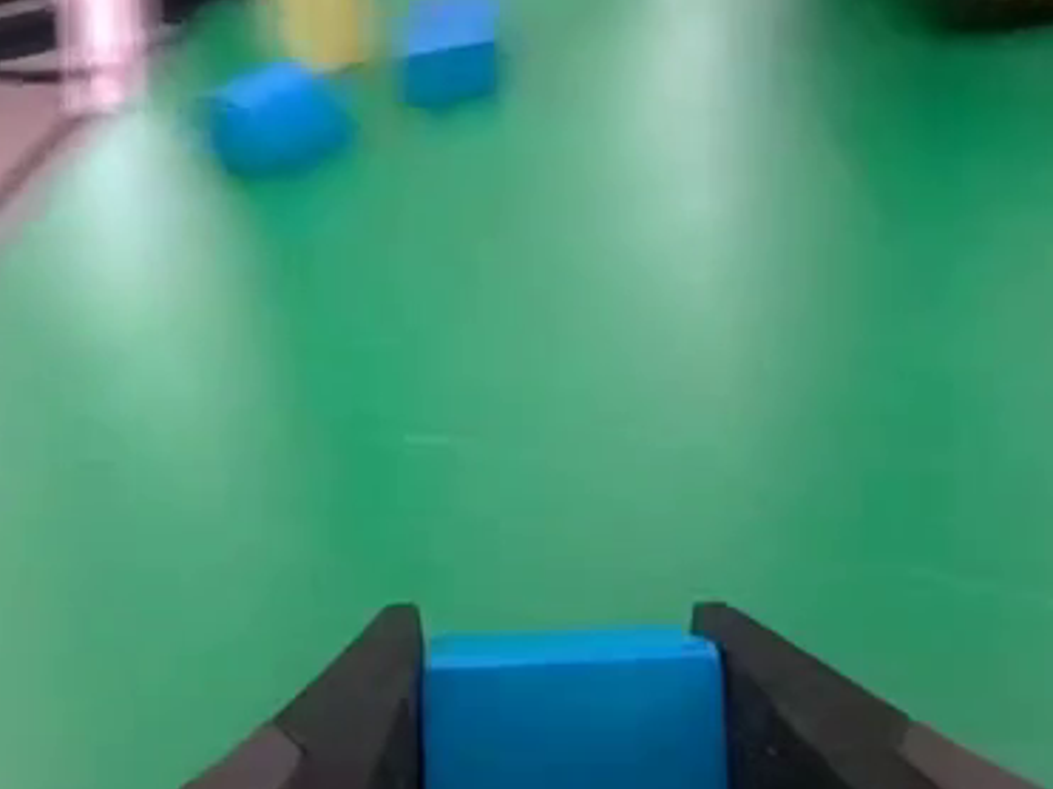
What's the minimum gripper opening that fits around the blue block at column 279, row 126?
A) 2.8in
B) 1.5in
B) 1.5in
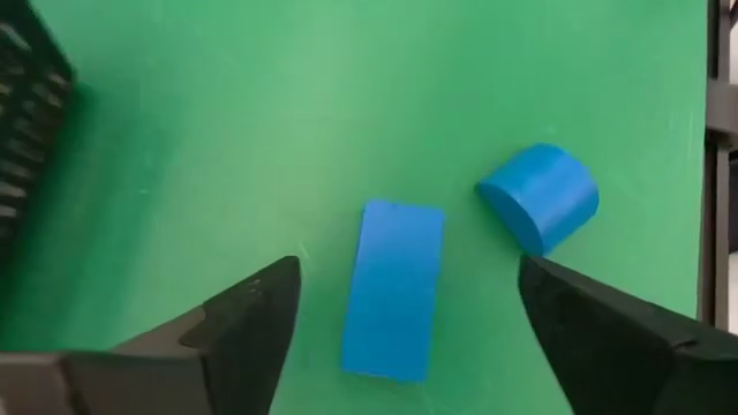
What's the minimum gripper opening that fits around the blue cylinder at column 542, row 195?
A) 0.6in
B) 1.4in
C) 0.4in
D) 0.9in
B) 1.4in
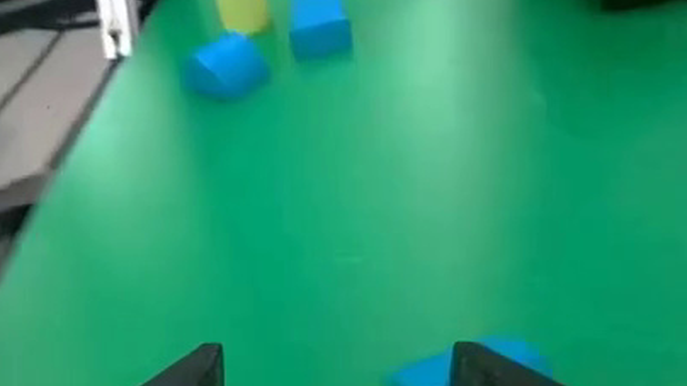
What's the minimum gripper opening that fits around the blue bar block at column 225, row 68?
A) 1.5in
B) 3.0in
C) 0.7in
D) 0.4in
A) 1.5in
